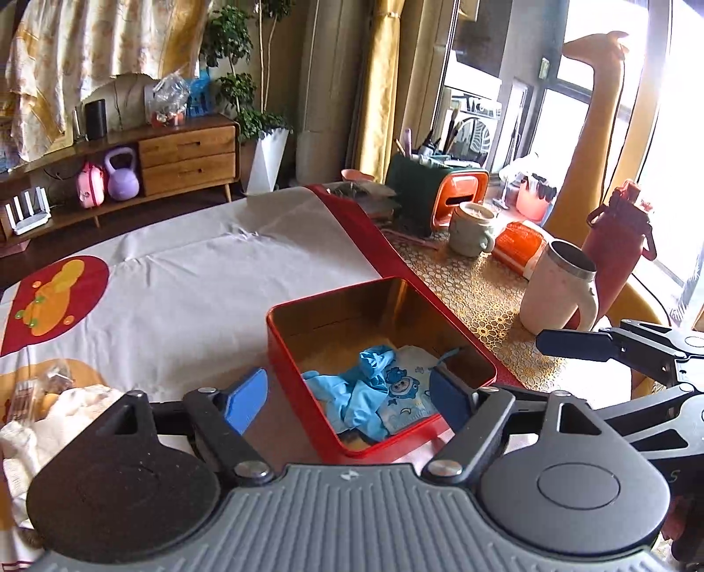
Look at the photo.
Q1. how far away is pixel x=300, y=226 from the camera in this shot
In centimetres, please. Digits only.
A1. 54.6

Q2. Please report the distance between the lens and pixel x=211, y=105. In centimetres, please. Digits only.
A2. 150.0

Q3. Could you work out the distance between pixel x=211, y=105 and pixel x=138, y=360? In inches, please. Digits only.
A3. 67.1

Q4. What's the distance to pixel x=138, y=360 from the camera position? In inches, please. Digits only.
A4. 12.6

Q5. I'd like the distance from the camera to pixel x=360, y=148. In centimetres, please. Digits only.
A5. 158.7

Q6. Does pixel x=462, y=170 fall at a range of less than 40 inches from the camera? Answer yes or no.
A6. yes

